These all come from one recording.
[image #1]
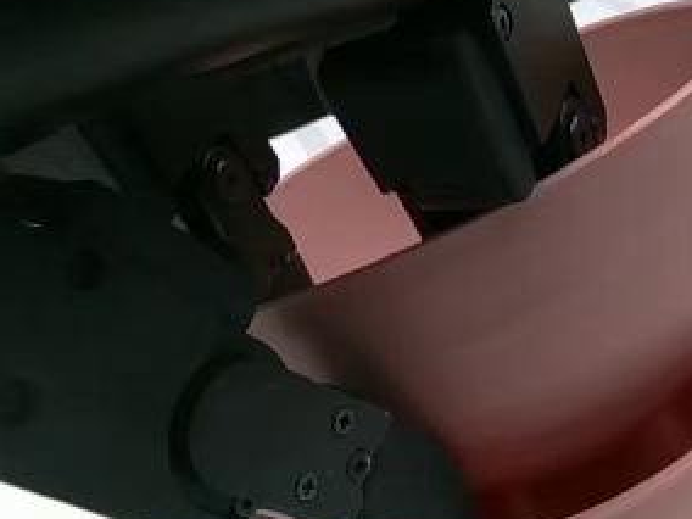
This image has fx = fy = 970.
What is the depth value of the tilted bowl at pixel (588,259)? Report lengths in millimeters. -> 126 mm.
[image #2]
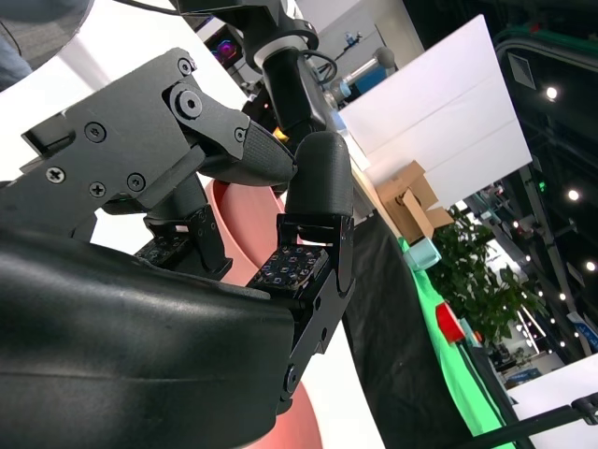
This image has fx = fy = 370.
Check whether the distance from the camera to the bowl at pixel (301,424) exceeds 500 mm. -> Nope.
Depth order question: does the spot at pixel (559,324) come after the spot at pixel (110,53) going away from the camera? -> Yep.
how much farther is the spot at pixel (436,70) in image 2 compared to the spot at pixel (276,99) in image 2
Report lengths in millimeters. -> 1732 mm.
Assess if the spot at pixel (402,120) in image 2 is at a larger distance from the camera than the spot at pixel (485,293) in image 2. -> Nope.
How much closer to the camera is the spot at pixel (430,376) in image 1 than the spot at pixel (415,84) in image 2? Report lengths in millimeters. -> 1967 mm.
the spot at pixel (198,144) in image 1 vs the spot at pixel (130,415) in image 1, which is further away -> The spot at pixel (198,144) in image 1.
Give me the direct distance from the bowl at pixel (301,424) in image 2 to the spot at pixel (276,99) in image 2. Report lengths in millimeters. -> 279 mm.
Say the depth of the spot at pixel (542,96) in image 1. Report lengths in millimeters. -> 123 mm.
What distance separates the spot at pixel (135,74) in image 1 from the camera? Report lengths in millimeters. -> 72 mm.
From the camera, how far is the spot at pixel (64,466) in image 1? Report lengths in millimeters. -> 96 mm.
